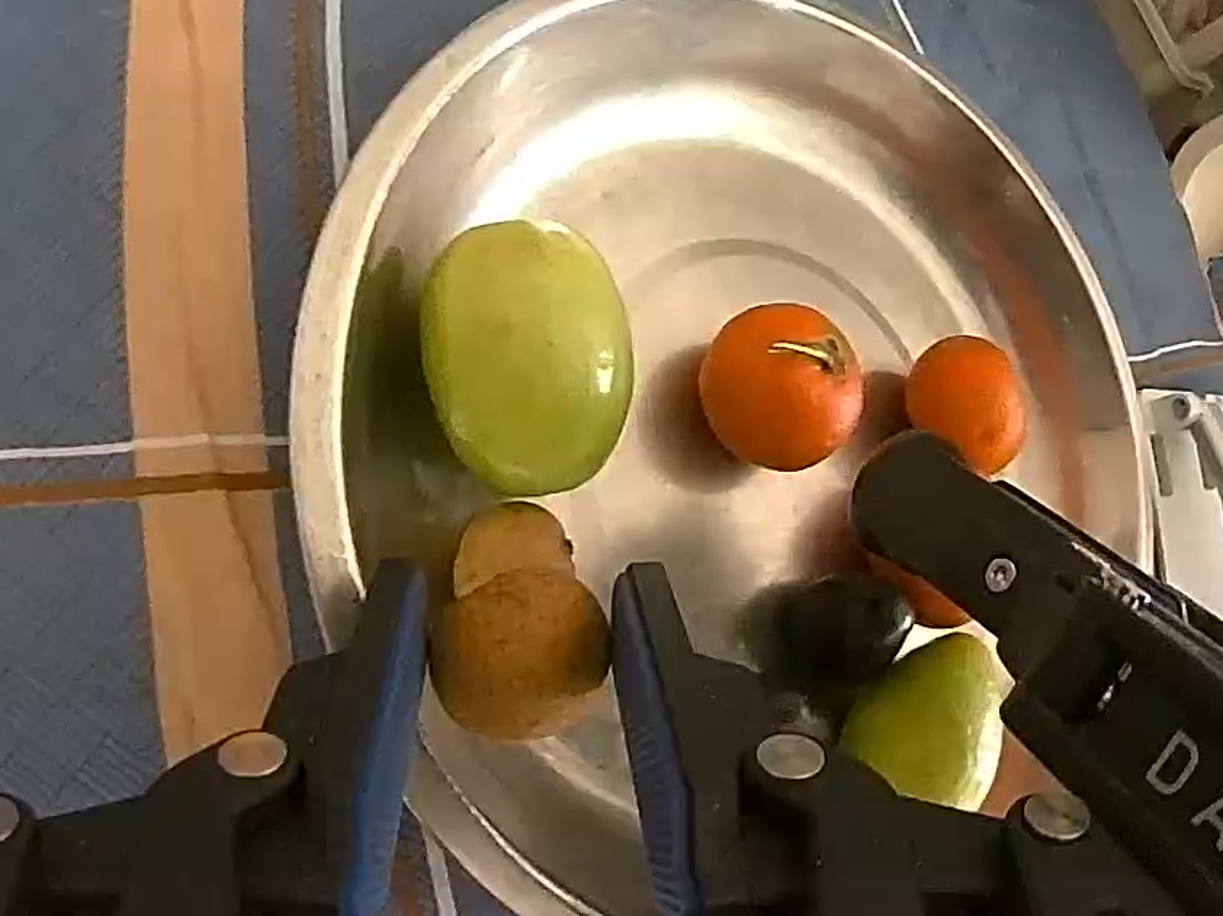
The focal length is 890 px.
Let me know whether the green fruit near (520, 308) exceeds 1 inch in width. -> Yes
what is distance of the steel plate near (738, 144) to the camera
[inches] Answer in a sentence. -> The steel plate near (738, 144) has a depth from the camera of 8.8 inches.
